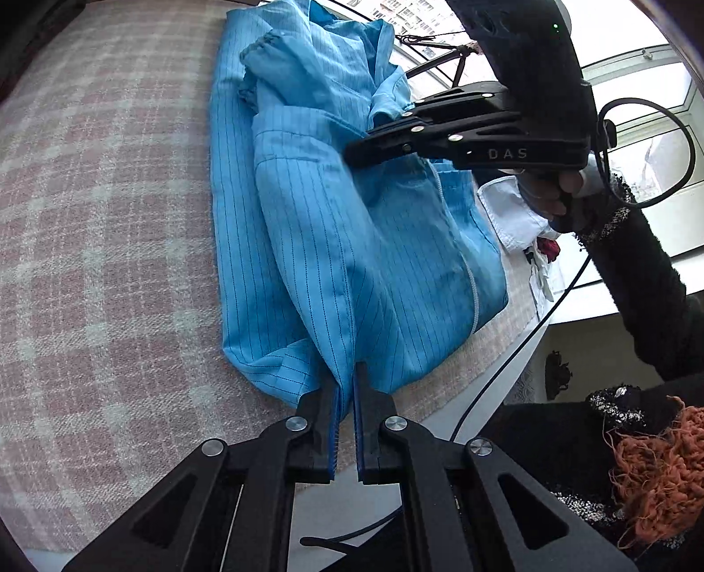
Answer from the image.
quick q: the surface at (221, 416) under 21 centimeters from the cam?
yep
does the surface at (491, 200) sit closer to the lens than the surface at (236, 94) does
nope
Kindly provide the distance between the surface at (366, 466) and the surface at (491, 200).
I get 54.9 centimeters.
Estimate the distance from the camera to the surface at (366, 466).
Maybe 6.7 centimeters.
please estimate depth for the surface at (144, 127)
That's 12.3 centimeters.
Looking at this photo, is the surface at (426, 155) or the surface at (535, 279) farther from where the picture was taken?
The surface at (535, 279), I'd say.
